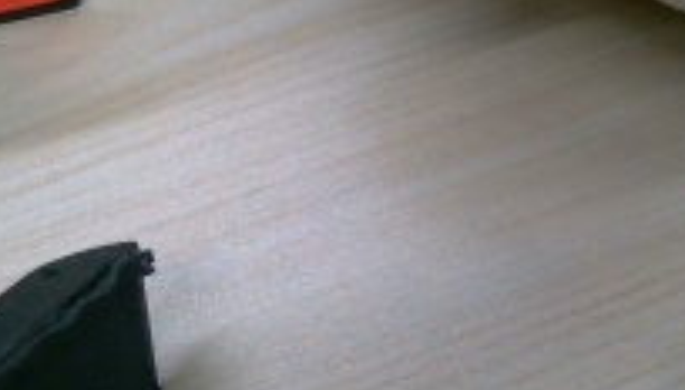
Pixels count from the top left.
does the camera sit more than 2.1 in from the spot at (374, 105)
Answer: Yes
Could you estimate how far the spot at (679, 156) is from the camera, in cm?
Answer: 11.0 cm
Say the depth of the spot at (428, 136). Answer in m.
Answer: 0.117 m
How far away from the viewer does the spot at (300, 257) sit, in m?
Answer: 0.108 m
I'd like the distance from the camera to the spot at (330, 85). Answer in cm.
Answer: 12.4 cm
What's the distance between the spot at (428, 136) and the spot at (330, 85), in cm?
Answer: 1.9 cm
